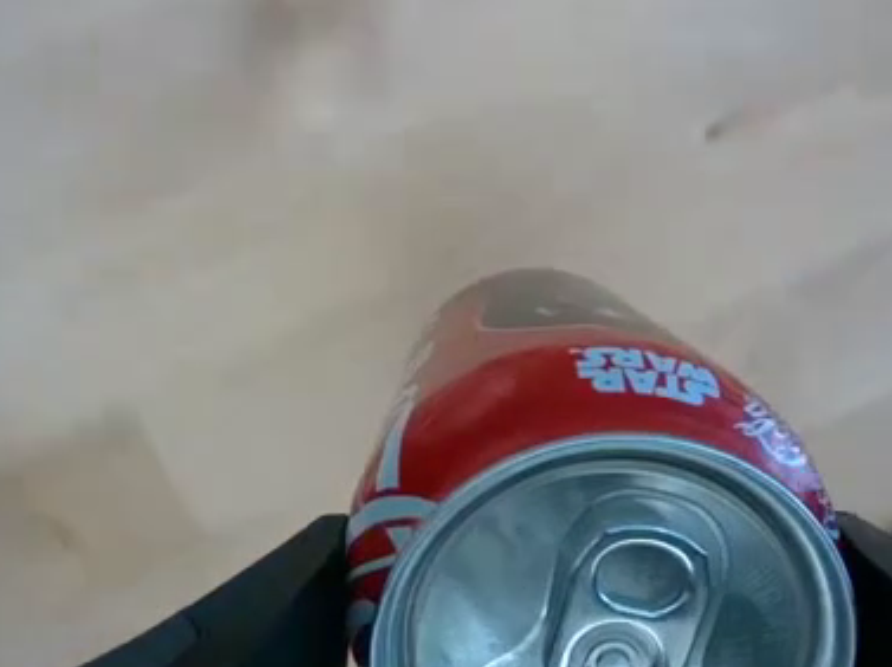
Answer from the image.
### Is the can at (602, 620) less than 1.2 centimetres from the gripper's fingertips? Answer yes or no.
No.

